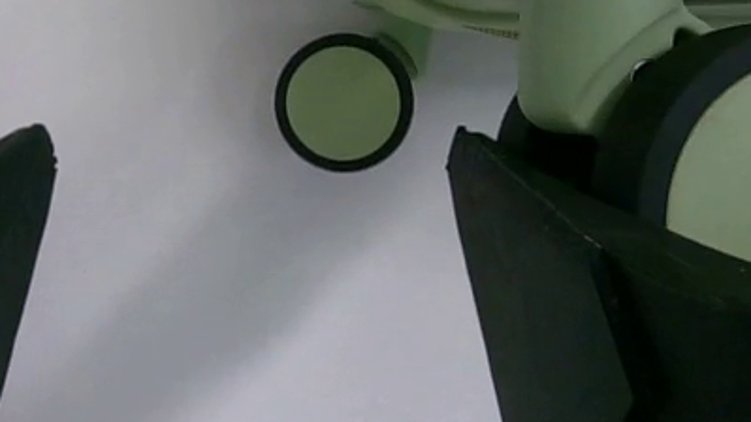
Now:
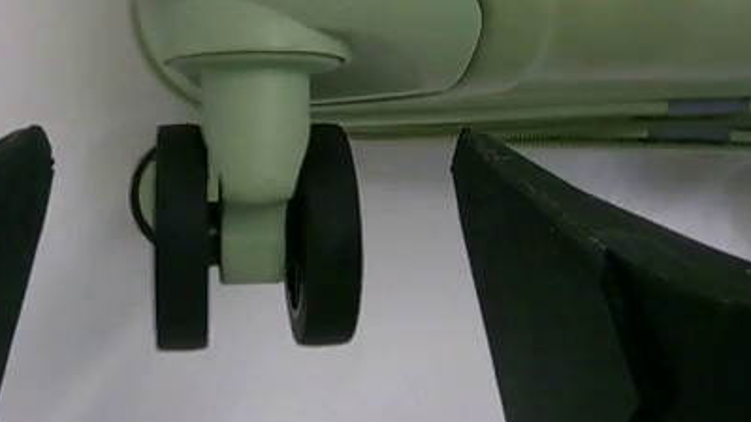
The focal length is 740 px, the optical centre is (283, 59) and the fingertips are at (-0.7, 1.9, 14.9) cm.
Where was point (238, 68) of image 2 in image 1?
out of view
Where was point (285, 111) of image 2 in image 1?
[645, 7]
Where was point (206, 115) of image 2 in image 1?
[511, 13]
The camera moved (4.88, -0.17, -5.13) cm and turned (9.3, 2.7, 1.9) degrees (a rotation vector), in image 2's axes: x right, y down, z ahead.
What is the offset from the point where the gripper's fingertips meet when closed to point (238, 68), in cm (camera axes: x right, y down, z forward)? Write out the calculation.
In image 1: out of view, so can't triangulate
Depth ≈ 16.2 cm
Right of the camera = (x - centre x) · depth / focal length = (238 - 283) · 16.2 / 740 = -1.0 cm
Down from the camera = (y - centre y) · depth / focal length = (68 - 59) · 16.2 / 740 = 0.2 cm
Offset = (right, down, depth) - fingertips = (-1.0, 0.2, 16.2) - (-0.7, 1.9, 14.9) = (-0.3, -1.7, 1.3) cm
Is that point where the fingertips would close? no
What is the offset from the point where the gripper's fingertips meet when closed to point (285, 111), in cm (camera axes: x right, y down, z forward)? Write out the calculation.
In image 1: (645, 7)
Lens distortion: small
With the camera's turn undone = (645, 7) rotated by (-9.3, -2.7, -1.9) degrees = (603, 116)
Parallax in x = 603 - 285 = 318 px
Pixels from centre = 603 - 283 = 320 px
Depth = (focal length · move right - pixels from centre · move ahead) / parallax = (740 · 4.88 - 320 · (-5.13)) / 318 = (3611.2 - (-1641.6)) / 318 = 5252.8 / 318 = 16.5 cm
Right of the camera = (x - centre x) · depth / focal length = (285 - 283) · 16.5 / 740 = 0.0 cm
Down from the camera = (y - centre y) · depth / focal length = (111 - 59) · 16.5 / 740 = 1.2 cm
Offset = (right, down, depth) - fingertips = (0.0, 1.2, 16.5) - (-0.7, 1.9, 14.9) = (0.7, -0.7, 1.6) cm
Is that point where the fingertips would close? no
